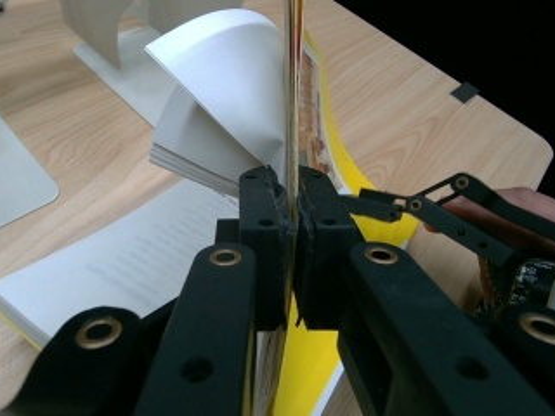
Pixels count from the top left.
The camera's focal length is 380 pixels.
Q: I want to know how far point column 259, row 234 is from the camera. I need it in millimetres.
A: 81 millimetres
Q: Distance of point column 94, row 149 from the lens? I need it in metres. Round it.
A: 0.26 metres
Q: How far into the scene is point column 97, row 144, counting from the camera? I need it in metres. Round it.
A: 0.26 metres
